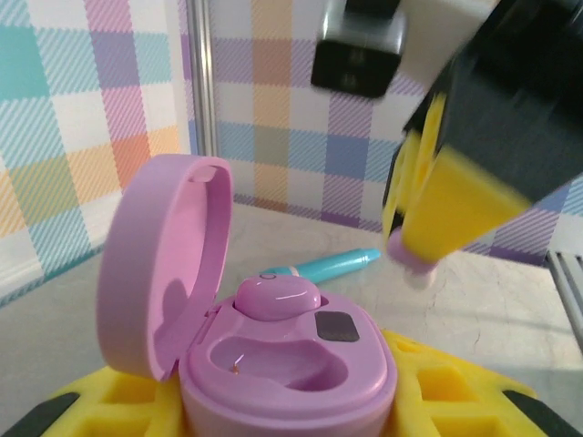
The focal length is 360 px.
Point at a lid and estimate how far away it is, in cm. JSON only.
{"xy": [137, 331], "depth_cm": 5.4}
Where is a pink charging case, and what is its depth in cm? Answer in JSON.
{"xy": [312, 372], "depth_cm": 6.3}
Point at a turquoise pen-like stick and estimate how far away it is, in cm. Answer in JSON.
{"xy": [319, 270], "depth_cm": 52.4}
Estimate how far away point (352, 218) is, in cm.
79.4
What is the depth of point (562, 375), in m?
0.40
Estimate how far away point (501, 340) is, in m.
0.45
